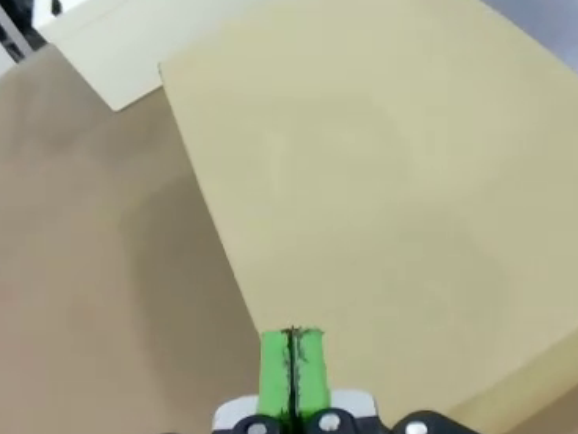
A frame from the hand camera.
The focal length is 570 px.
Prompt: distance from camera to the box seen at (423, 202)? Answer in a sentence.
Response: It's roughly 274 mm from the lens.

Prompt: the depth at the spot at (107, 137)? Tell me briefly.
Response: Approximately 613 mm.

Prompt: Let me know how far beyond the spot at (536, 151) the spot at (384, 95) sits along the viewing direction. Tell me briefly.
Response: Approximately 59 mm.

